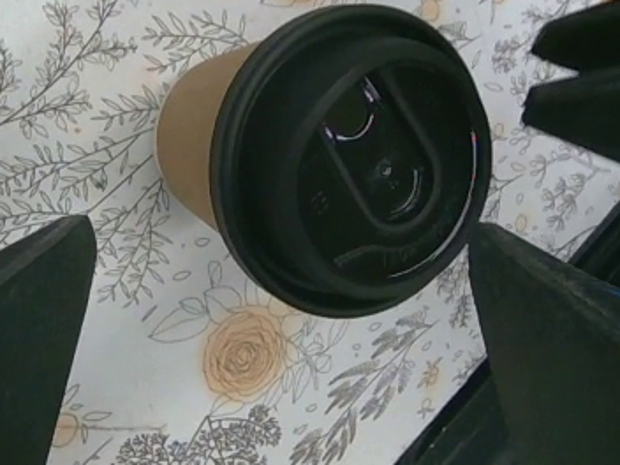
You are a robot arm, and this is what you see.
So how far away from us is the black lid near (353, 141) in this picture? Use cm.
18.0
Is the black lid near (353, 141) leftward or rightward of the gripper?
right
